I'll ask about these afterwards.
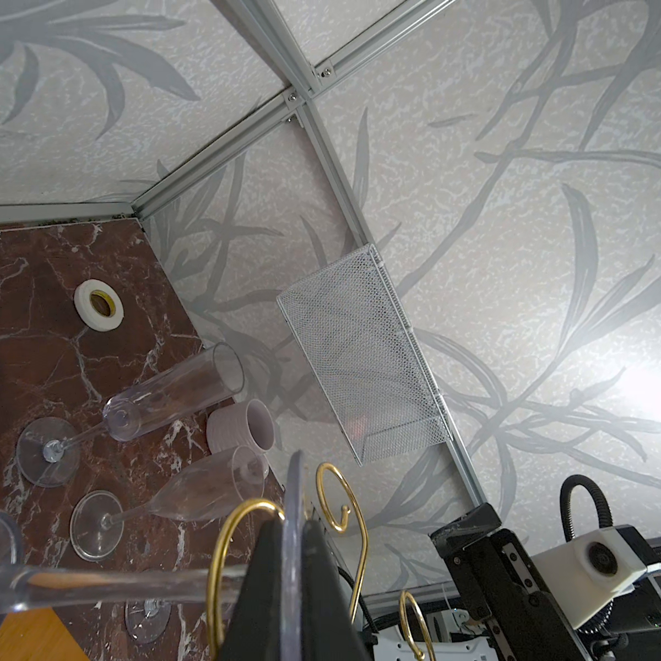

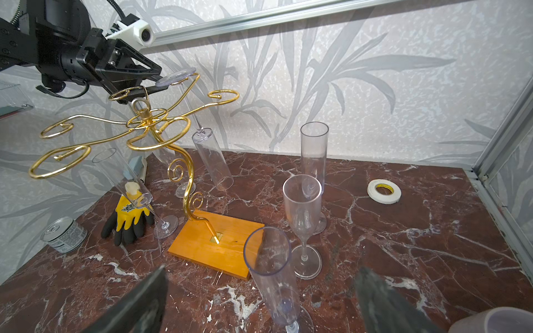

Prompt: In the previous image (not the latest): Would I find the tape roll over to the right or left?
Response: left

